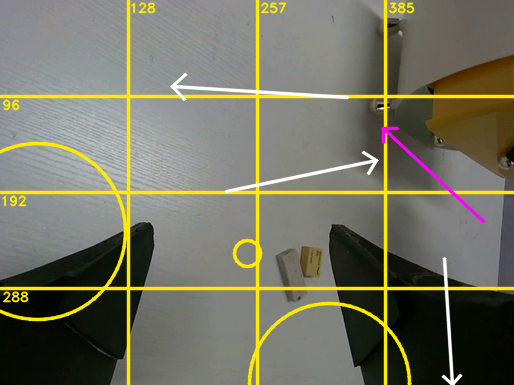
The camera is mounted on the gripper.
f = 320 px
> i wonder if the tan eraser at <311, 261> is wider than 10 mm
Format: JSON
{"estimate": true}
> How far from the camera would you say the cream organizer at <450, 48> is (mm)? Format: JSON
{"estimate_mm": 334}
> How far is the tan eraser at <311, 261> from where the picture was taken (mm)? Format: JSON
{"estimate_mm": 352}
